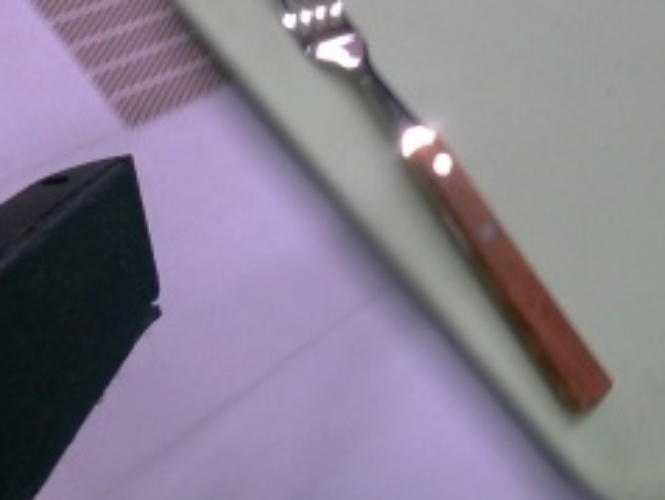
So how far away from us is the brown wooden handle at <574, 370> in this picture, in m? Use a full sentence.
The range from the camera to the brown wooden handle at <574, 370> is 0.187 meters.
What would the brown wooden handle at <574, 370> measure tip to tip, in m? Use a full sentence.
Measured end to end, the brown wooden handle at <574, 370> is approximately 0.103 meters.
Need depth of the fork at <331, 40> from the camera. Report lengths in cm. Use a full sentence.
Relative to the camera, the fork at <331, 40> sits at a depth of 22.8 centimeters.
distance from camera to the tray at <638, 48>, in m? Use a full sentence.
The tray at <638, 48> appears at a camera distance of 0.270 meters.
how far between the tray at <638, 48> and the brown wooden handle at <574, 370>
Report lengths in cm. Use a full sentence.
A straight line from the tray at <638, 48> to the brown wooden handle at <574, 370> would be 15.9 centimeters long.
